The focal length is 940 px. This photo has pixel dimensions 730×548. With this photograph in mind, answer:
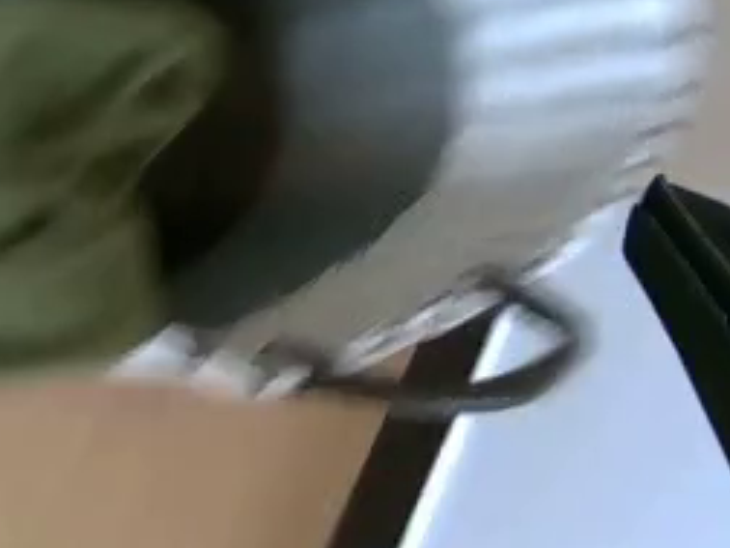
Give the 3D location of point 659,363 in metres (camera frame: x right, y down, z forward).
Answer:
(0.274, 0.085, 0.951)

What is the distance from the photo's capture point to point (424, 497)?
3.386 feet

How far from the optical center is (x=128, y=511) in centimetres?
85.7

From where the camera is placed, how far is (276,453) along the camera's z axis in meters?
0.97

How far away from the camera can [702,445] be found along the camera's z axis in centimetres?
90.2

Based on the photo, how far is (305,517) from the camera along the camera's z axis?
3.309 feet

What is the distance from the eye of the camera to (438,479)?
3.391 feet

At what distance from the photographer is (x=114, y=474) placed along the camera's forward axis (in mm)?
840

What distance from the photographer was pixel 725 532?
86.0 cm

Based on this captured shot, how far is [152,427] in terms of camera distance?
33.95 inches
